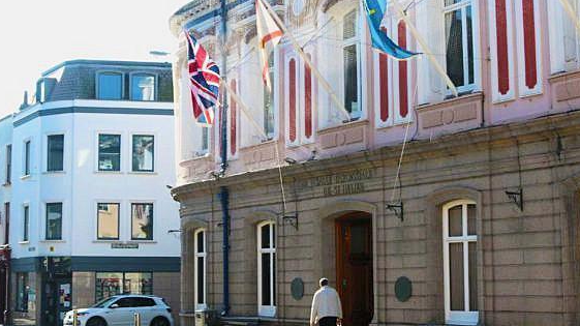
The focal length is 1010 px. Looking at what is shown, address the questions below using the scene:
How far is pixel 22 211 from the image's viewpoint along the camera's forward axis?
47418 millimetres

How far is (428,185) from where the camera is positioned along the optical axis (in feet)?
68.0

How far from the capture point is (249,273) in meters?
27.0

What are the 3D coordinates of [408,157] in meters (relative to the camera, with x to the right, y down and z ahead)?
(2.49, -0.11, 21.19)

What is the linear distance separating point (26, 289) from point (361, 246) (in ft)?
86.9

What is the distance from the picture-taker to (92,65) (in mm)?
47311

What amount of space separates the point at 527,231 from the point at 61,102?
105 ft

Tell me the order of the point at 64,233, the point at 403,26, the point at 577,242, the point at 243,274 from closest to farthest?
the point at 577,242 → the point at 403,26 → the point at 243,274 → the point at 64,233

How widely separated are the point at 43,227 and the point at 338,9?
83.2 feet

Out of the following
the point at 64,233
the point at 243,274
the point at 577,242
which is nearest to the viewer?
the point at 577,242

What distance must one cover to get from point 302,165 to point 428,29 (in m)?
4.90

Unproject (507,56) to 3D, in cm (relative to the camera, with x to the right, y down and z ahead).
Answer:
(414, -203, 1933)

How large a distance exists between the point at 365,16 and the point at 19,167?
29.9m

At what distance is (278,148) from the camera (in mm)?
26155

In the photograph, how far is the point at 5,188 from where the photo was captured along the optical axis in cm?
4989

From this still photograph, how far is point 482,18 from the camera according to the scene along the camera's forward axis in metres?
19.9

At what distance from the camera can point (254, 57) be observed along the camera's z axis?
2770cm

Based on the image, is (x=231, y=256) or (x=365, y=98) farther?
(x=231, y=256)

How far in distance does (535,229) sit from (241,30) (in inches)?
485

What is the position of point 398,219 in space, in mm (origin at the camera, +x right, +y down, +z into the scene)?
(2305, 1208, 21507)

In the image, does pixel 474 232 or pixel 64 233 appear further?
pixel 64 233

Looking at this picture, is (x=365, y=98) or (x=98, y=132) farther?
(x=98, y=132)

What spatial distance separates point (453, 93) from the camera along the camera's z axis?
20.5 m
